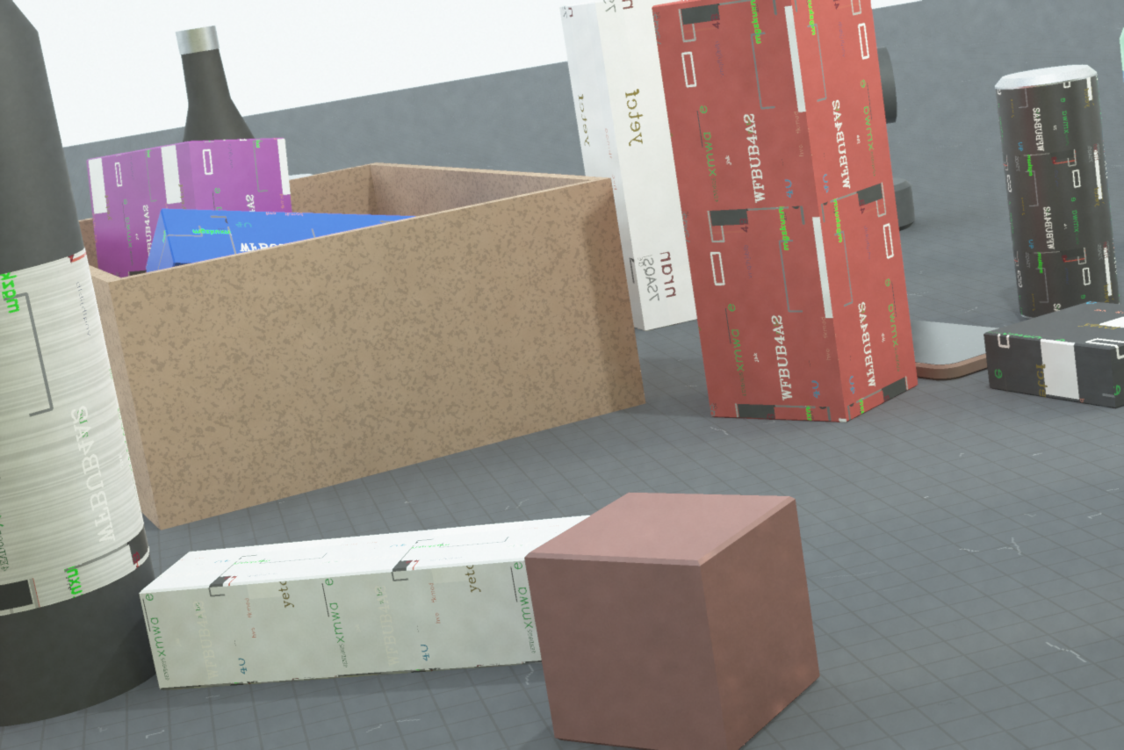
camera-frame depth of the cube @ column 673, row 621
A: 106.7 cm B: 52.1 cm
B
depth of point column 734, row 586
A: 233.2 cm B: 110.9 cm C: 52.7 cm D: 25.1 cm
C
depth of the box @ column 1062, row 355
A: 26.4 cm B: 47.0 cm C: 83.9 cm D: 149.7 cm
C
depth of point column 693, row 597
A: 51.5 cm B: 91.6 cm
A
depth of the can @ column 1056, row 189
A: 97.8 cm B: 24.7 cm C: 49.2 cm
A
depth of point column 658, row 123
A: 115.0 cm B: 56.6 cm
A
